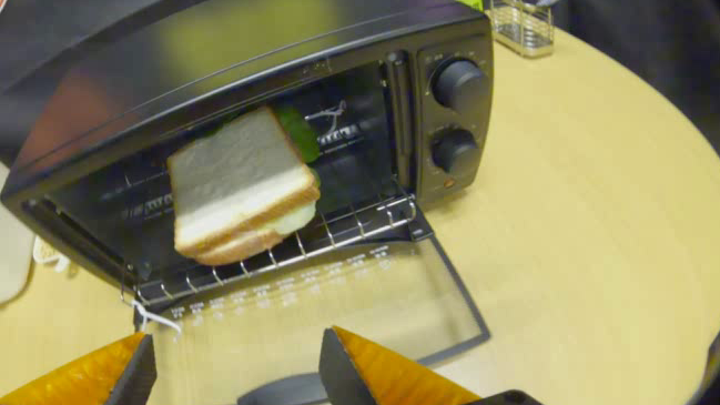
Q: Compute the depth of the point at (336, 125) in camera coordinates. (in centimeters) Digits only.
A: 35.5
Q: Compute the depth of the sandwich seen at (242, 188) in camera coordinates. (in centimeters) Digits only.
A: 23.0
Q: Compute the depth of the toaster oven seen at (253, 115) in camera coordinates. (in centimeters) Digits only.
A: 27.9
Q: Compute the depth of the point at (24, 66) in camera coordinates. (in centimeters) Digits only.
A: 39.2
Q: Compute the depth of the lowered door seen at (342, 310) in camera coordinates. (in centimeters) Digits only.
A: 28.3
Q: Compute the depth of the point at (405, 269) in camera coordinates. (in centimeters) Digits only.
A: 30.2
